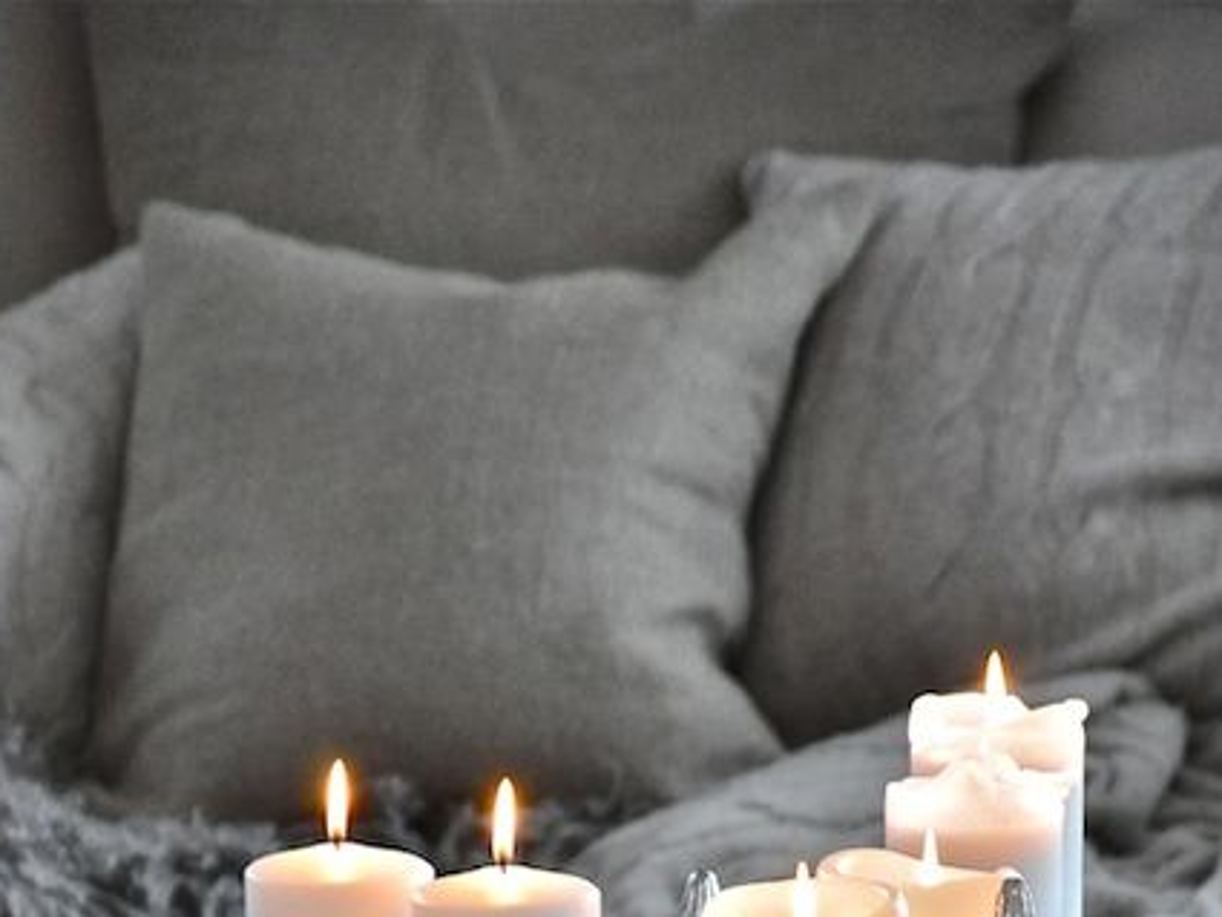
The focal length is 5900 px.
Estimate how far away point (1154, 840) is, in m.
3.754
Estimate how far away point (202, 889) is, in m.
3.818
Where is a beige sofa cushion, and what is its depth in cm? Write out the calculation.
Position in the image: (438, 515)
Edges: (110, 590), (766, 447)
Size in pixels = √((766 − 110)² + (590 − 447)²) = 671 px
Physical size ≈ 45.9 cm
Distance from the camera = focal length × physical size / size in pixels = 5900 × 45.9 / 671 = 403.6 cm
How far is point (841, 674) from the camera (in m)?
4.052
